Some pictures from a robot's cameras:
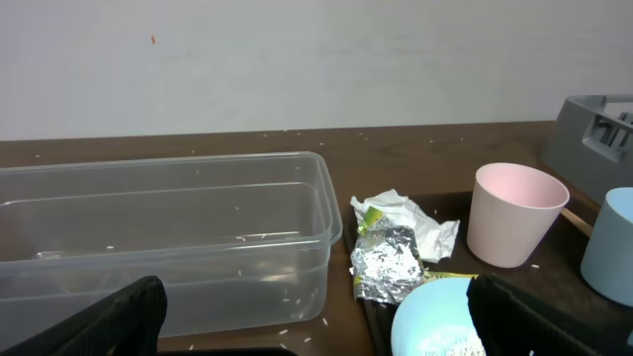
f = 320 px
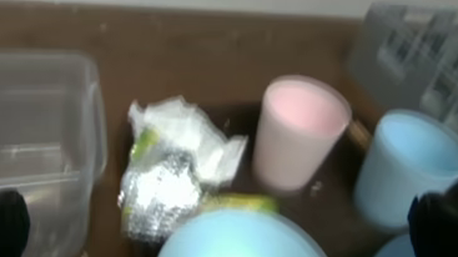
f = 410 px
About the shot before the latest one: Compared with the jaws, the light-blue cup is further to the right in the image.
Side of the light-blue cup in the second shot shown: right.
